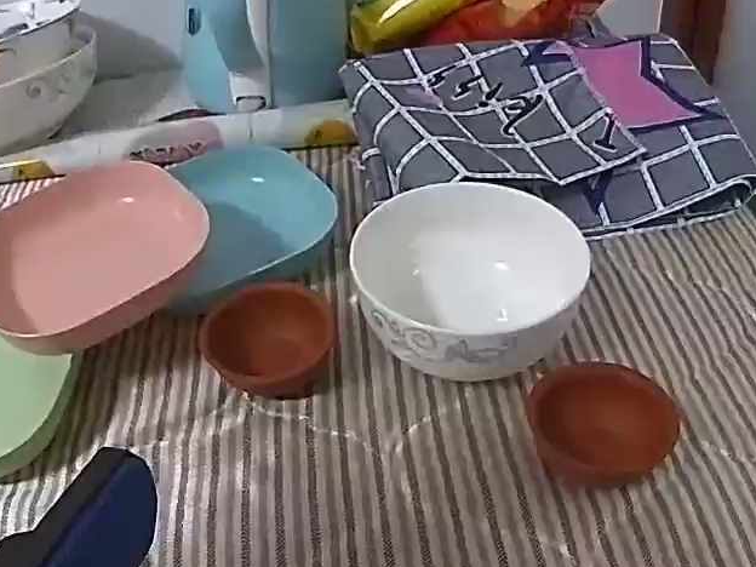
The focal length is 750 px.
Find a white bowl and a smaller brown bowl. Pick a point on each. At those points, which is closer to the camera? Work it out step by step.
White bowl: pixel (469, 278), depth ≈ 41.9 cm
Smaller brown bowl: pixel (603, 421), depth ≈ 35.5 cm
Depths: 35.5 < 41.9
Answer: smaller brown bowl
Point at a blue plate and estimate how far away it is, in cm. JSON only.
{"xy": [274, 212], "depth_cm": 48.4}
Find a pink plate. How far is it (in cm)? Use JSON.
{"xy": [85, 256], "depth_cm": 40.6}
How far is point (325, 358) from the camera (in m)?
0.367
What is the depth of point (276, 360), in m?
0.387
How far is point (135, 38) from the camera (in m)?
0.674
